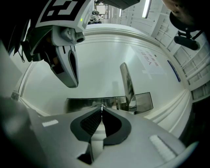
The distance between the lens and the plate at column 78, row 104 is 14.8 cm.
Of the handle at column 127, row 87 and the spot at pixel column 85, row 113, the camera is closer to the spot at pixel column 85, row 113.
The spot at pixel column 127, row 90 appears at a camera distance of 11.2 cm.
Of the spot at pixel column 123, row 116 and the spot at pixel column 114, row 45, the more distant from the viewpoint is the spot at pixel column 114, row 45.
